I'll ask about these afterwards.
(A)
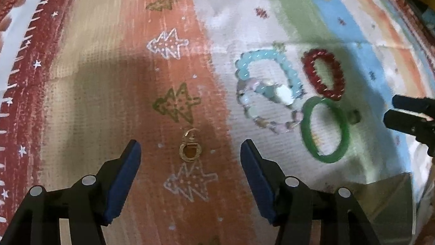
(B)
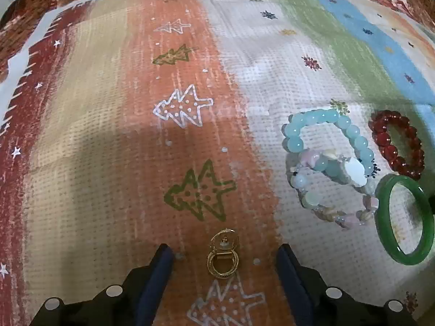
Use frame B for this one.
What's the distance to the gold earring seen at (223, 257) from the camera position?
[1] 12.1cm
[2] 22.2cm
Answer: [1]
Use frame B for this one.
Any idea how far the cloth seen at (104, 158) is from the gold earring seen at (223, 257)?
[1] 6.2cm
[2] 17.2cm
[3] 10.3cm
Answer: [3]
